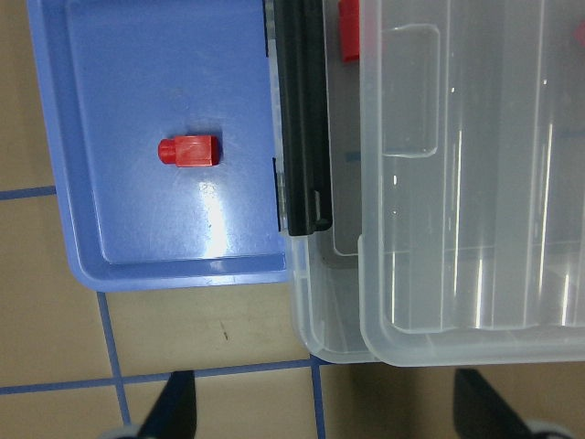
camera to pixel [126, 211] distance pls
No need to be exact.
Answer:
About 468 mm.
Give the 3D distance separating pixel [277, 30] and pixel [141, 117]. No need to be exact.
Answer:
I get 234 mm.
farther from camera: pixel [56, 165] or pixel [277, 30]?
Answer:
The farther one is pixel [56, 165].
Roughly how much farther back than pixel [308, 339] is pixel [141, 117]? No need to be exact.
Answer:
Depth difference is 139 mm.
